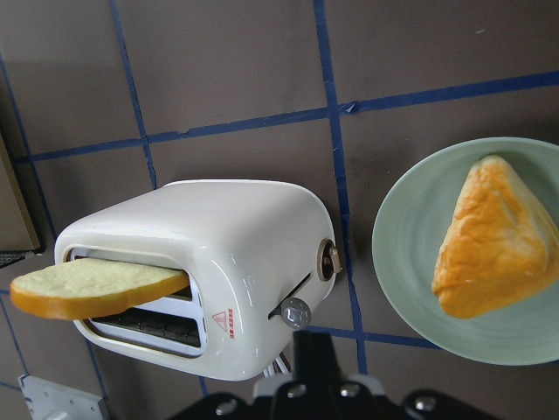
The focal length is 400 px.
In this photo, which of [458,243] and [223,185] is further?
[223,185]

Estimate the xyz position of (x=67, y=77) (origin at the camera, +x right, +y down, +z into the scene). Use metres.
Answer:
(-0.281, -0.168, 0.522)

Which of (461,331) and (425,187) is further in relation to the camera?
(461,331)

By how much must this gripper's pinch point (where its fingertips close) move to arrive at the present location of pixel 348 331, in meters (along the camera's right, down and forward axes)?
(0.060, 0.076, 0.286)

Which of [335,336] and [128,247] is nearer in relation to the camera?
[128,247]

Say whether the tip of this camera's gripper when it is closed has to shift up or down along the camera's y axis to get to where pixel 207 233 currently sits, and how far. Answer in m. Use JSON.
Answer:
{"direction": "up", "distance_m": 0.042}

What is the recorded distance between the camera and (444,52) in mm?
322

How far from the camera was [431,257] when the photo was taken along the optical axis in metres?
0.375

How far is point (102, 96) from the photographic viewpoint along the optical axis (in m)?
0.504

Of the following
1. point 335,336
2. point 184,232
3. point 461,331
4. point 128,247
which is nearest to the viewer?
point 184,232

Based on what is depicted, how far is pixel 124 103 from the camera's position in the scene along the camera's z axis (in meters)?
0.491

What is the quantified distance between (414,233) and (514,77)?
150mm

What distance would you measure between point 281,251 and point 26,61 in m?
0.480

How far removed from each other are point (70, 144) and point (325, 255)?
405 millimetres

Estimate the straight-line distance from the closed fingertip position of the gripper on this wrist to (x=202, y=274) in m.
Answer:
0.147

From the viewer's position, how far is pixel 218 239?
0.935 ft

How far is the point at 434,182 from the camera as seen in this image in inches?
13.65

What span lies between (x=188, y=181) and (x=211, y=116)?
0.278 feet

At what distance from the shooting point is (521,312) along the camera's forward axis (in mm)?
347

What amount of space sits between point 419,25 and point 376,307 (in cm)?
26.8

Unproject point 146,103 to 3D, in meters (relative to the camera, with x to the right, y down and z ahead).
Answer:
(-0.163, -0.122, 0.476)

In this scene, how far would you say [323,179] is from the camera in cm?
40.3

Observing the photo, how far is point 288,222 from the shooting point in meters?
0.340

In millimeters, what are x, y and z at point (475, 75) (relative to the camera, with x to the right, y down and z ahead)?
(150, -104, 317)

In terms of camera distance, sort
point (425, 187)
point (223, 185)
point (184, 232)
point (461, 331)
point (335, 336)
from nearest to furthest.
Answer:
point (184, 232) < point (425, 187) < point (461, 331) < point (223, 185) < point (335, 336)

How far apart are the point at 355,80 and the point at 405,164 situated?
0.087 m

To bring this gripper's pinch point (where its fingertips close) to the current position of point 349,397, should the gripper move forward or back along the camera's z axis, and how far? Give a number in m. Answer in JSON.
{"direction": "back", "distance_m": 0.051}
